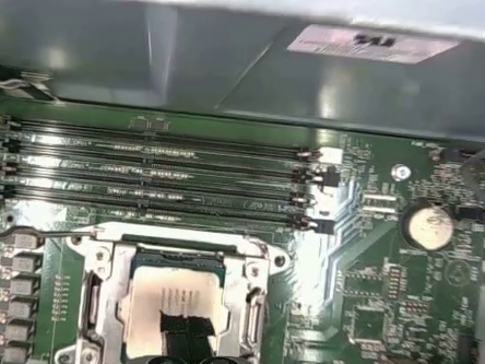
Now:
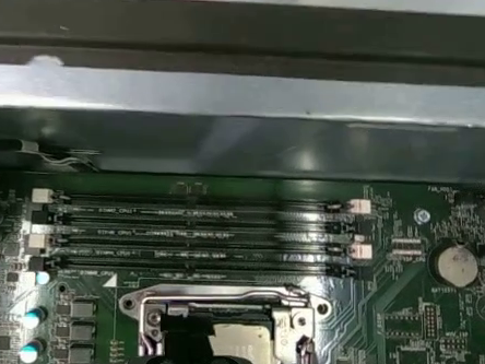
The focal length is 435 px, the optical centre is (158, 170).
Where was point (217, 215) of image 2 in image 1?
[177, 155]
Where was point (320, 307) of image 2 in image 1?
[278, 259]
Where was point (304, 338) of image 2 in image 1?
[256, 289]
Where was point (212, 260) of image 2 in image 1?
[167, 201]
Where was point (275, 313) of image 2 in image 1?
[228, 260]
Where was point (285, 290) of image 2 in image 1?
[242, 238]
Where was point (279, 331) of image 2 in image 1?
[229, 280]
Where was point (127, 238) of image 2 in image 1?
[79, 172]
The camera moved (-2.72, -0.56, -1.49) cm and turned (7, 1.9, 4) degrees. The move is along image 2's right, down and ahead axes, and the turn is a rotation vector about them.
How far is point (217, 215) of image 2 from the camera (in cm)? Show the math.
Same point in image 1: (177, 155)
Lens distortion: small
Without the rotation = (177, 155) rotated by (-7, -1.9, -4) degrees = (163, 207)
Parallax in x = 163 - 217 = -54 px
Pixels from centre = 163 - 158 = 5 px
Depth = (focal length * move right - pixels from centre * move ahead) / parallax = (435 * (-2.72) - 5 * (-1.49)) / (-54) = (-1183.2 - (-7.45)) / (-54) = -1175.75 / (-54) = 21.8 cm
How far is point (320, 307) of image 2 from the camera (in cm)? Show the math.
Same point in image 1: (278, 259)
Lens distortion: small
Without the rotation = (278, 259) rotated by (-7, -1.9, -4) degrees = (274, 307)
Parallax in x = 274 - 320 = -46 px
Pixels from centre = 274 - 158 = 116 px
Depth = (focal length * move right - pixels from centre * move ahead) / parallax = (435 * (-2.72) - 116 * (-1.49)) / (-46) = (-1183.2 - (-172.84)) / (-46) = -1010.36 / (-46) = 22.0 cm
